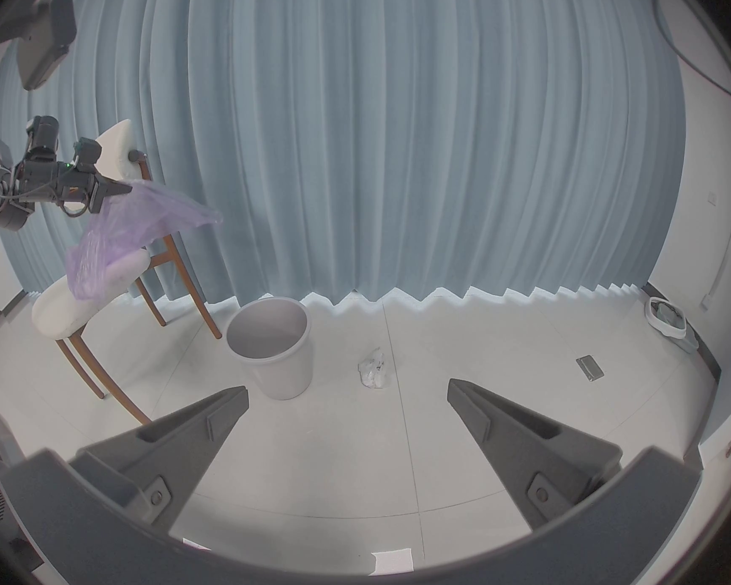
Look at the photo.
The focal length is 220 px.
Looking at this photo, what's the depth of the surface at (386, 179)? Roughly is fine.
26 in
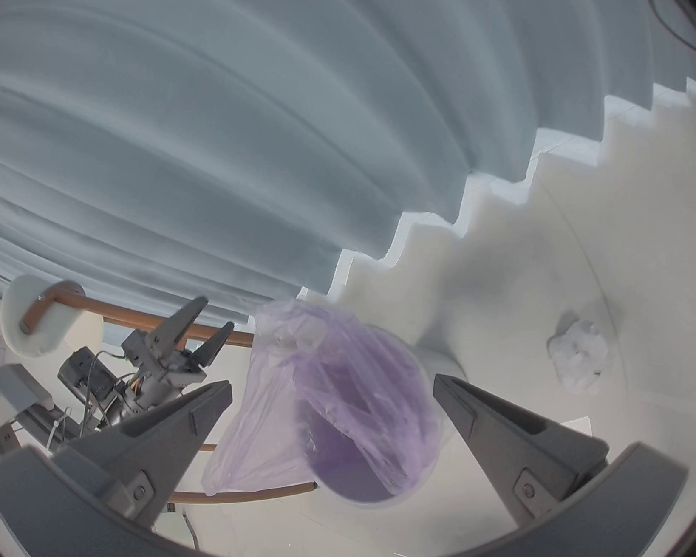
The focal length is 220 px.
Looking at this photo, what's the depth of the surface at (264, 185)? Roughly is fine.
12 in
